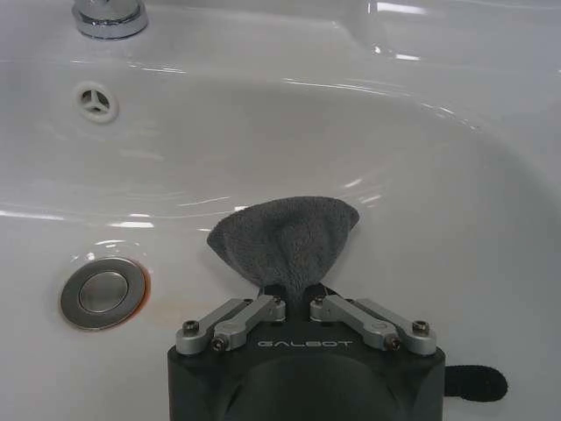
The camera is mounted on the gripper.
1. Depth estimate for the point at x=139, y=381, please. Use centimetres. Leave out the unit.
22.2
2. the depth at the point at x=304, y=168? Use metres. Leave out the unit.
0.260
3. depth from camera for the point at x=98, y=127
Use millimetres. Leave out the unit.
250
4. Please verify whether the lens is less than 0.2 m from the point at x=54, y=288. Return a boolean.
false
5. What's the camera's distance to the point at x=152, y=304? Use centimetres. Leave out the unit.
25.5
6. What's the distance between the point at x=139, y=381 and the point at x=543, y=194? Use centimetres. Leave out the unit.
26.7
